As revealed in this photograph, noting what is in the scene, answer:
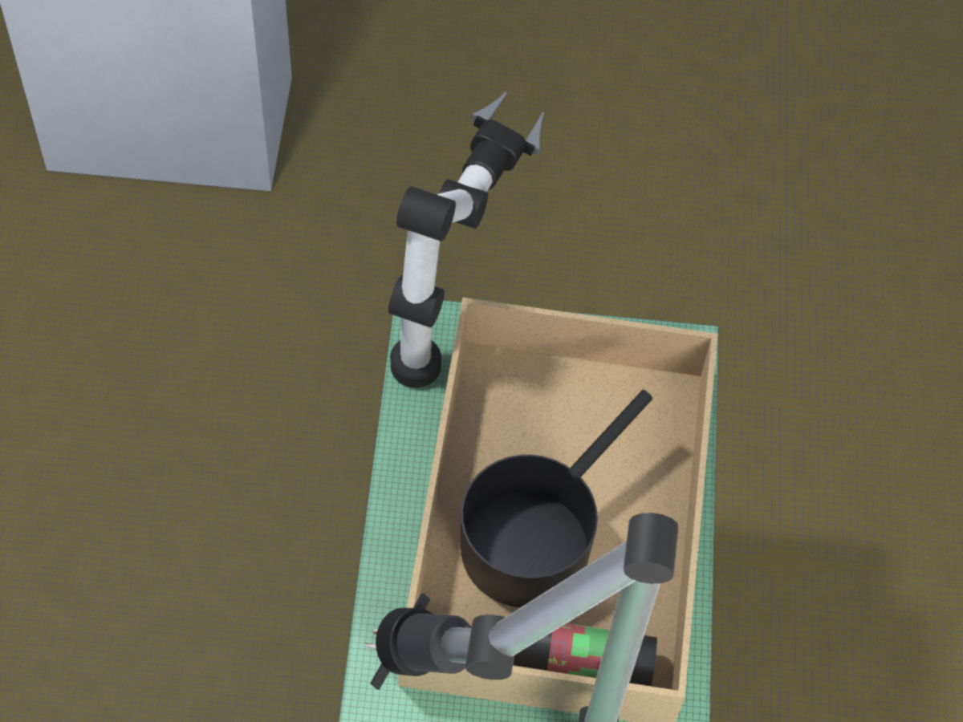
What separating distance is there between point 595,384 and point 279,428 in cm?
102.2

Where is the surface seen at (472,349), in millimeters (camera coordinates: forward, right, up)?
(2915, -15, 19)

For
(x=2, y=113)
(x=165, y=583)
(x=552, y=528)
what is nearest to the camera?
(x=552, y=528)

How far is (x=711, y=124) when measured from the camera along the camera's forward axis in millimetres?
4165

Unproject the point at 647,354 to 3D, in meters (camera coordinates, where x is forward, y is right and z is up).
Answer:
(2.871, 0.263, 0.011)

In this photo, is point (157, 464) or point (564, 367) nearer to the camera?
point (564, 367)

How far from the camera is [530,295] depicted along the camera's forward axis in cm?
390.5

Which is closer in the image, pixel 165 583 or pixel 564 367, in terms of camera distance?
pixel 564 367

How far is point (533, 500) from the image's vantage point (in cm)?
277.5

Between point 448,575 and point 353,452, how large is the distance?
1.015 metres

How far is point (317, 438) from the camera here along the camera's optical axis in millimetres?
3706

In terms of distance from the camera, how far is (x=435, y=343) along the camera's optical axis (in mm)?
2883

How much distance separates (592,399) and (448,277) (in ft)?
3.616

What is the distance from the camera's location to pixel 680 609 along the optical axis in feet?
8.752

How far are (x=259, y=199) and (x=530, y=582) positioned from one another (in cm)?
165.9

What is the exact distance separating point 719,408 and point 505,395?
101.5 centimetres

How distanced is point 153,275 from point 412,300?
134.4cm

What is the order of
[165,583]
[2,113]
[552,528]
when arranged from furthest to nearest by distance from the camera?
[2,113] > [165,583] > [552,528]

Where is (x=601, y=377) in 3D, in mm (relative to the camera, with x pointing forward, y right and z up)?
(2897, 192, -26)

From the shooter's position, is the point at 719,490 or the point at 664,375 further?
the point at 719,490

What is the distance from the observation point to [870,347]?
3.869 metres

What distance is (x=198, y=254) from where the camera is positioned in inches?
154.64

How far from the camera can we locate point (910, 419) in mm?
3781
